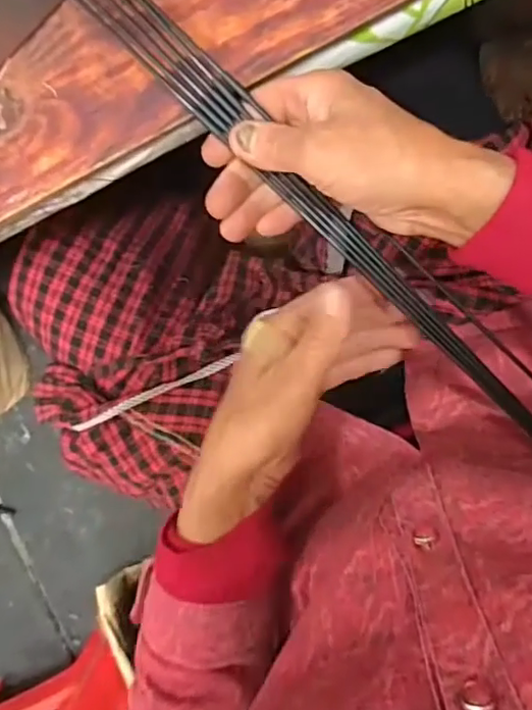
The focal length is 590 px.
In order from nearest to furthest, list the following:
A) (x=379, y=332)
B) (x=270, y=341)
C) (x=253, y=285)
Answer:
1. (x=270, y=341)
2. (x=379, y=332)
3. (x=253, y=285)

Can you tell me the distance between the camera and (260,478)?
33.7 cm

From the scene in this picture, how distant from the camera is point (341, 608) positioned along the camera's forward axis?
31.2 cm

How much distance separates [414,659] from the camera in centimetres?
24.7

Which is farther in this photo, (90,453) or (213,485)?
(90,453)

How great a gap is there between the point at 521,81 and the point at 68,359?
80.0 centimetres

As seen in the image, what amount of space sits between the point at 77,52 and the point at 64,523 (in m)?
1.151

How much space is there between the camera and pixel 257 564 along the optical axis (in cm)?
36.5

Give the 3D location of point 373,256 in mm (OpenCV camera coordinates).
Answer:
(62, -58, 334)

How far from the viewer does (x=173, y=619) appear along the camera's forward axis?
34.5 cm

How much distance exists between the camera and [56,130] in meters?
0.333

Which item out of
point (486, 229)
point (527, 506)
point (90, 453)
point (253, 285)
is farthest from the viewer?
point (253, 285)

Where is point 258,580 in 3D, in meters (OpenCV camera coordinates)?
(-0.005, 0.131, 0.366)

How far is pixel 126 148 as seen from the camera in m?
0.332

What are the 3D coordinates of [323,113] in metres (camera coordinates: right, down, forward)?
(0.028, -0.120, 0.278)

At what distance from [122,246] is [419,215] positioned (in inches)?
13.09

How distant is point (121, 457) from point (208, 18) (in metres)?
0.333

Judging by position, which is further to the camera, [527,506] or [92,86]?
[92,86]

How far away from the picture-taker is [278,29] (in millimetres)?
309

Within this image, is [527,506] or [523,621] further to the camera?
[527,506]

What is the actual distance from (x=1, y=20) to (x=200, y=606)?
1.139ft

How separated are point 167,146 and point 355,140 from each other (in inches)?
5.65

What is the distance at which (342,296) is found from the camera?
31.0cm
